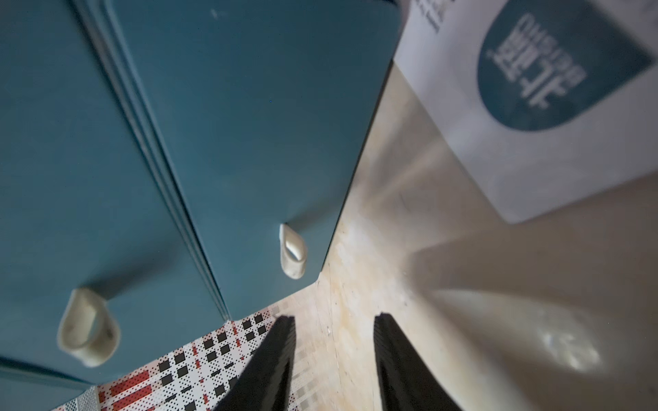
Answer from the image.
In this picture, how far from the camera is the point at x=180, y=393? Don't use digits.
Answer:
five hundred eighty millimetres
is the point at x=247, y=373 behind the point at x=304, y=216 depth-wise
(yes/no)
Answer:
no
How far from the camera would you say the point at x=392, y=223 is? Don't use digits.
Answer:
one hundred two millimetres
Tell me the distance from the camera to the point at x=155, y=311. Don't use digits.
Answer:
one hundred fourteen millimetres
distance the point at x=180, y=393 and the point at x=68, y=314
Don't use digits.
Answer:
seven hundred eighteen millimetres
If I'm looking through this camera, how far away is the point at x=114, y=181? Don't use digits.
Answer:
sixty millimetres
I want to know how far the point at x=68, y=314 is from the camera. Don't use digits.
Answer:
seventy-two millimetres
